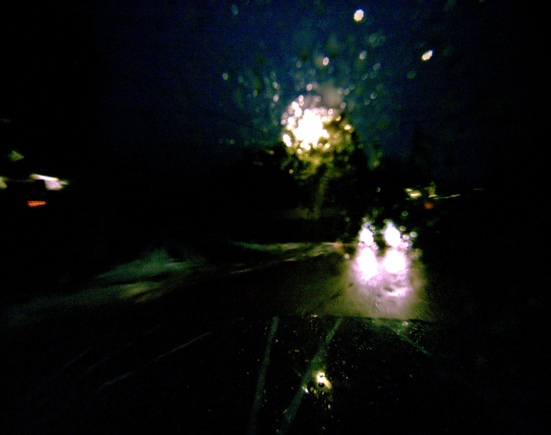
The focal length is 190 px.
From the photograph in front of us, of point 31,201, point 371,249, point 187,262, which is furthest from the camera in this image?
point 371,249

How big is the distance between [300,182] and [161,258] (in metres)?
9.37

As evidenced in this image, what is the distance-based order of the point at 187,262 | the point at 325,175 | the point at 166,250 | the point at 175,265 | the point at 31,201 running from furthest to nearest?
the point at 325,175
the point at 166,250
the point at 187,262
the point at 175,265
the point at 31,201

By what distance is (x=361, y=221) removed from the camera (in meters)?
16.4

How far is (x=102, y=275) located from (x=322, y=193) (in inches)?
443

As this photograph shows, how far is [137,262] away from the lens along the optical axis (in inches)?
302

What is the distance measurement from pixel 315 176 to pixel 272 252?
16.4 feet

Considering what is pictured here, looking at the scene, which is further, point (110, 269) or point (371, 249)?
point (371, 249)

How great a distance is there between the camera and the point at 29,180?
7.29 metres

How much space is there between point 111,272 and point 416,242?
14.9 m

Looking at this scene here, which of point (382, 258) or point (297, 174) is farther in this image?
point (297, 174)

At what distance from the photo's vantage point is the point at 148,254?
367 inches

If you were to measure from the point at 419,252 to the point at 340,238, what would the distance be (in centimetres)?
555

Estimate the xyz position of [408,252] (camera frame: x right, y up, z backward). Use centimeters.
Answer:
(623, -153, -913)

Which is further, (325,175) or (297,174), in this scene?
(297,174)

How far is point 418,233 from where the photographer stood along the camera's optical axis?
16.8 metres

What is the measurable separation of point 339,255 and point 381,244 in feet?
12.6

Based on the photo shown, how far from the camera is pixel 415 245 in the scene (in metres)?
10.8

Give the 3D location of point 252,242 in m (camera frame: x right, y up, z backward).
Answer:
(-1.63, -1.54, -12.92)

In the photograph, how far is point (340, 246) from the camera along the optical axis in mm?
9824

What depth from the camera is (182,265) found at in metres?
7.60

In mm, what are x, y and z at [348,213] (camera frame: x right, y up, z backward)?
(5590, 456, -14997)

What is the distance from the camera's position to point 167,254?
10.3m
